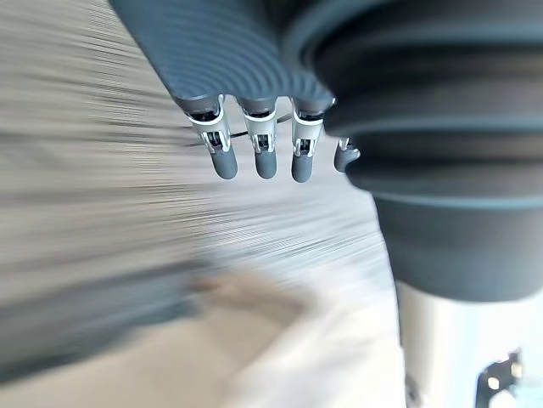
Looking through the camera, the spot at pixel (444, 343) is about 0.071 m away.
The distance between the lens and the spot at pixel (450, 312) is 0.067 m.
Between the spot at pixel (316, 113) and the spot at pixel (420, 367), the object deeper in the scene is the spot at pixel (316, 113).
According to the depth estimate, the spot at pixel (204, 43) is 0.065 m from the camera.
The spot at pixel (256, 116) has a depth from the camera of 0.138 m.
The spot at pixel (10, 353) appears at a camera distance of 0.176 m.
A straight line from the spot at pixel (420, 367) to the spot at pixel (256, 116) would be 0.127 m long.
